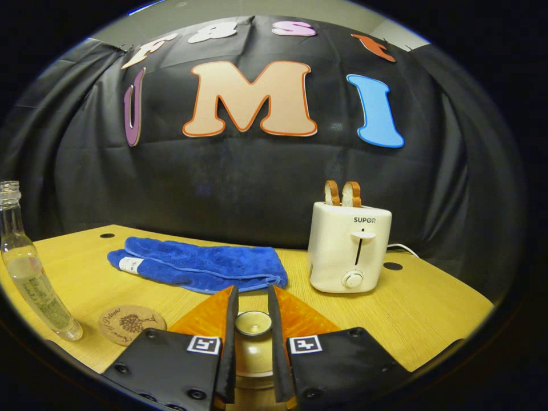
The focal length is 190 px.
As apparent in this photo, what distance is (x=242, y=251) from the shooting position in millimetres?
423

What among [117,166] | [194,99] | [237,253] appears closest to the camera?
[237,253]

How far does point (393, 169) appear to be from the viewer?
1.533 feet

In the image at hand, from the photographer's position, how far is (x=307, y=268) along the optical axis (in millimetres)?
404

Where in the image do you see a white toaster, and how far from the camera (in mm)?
(349,248), 272 mm

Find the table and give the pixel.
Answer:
[420,319]

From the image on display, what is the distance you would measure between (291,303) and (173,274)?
0.261 metres

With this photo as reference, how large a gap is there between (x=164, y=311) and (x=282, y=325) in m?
0.214

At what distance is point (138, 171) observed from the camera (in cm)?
48.7

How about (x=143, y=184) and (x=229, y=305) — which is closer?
(x=229, y=305)

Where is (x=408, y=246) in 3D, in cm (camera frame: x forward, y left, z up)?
(49.7, -47.3, -15.4)

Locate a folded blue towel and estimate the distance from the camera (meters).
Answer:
(201, 265), 0.317 meters

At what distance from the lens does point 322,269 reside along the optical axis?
29.4 cm

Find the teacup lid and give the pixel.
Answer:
(253, 342)

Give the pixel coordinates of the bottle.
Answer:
[29, 274]

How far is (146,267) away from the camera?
0.272m

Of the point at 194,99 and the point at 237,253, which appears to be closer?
the point at 237,253

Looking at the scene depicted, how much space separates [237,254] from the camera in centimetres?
39.8

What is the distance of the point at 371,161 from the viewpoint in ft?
1.563

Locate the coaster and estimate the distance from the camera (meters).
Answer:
(129, 324), 0.125 meters

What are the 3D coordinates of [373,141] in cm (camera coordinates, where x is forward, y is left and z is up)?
(46.5, -30.4, 21.9)

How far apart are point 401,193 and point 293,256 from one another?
1.317ft

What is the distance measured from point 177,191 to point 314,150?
1.431ft
